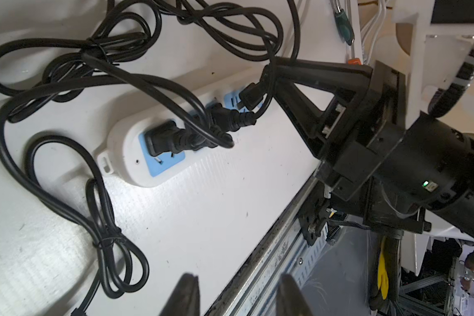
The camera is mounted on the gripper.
Q: In this image, how far are the gripper's fingertips from the power strip at (x=125, y=160) (cm)? Reply in plain English.
A: About 12.8 cm.
